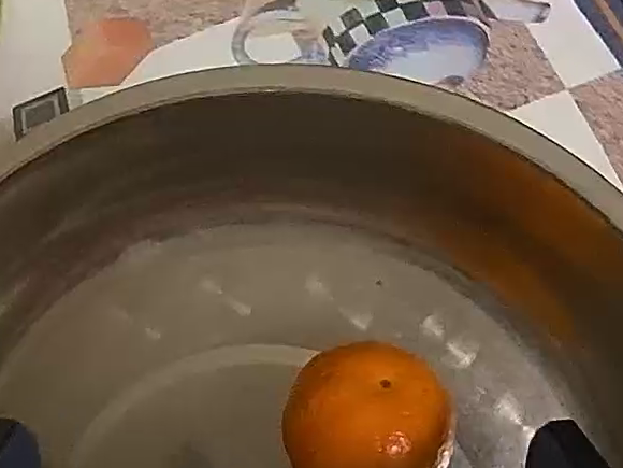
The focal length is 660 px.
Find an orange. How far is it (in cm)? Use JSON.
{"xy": [368, 425], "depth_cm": 12.6}
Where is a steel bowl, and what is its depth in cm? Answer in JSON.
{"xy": [175, 143], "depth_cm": 15.9}
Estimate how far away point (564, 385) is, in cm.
14.7
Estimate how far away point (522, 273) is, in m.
0.15
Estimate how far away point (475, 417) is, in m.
0.15
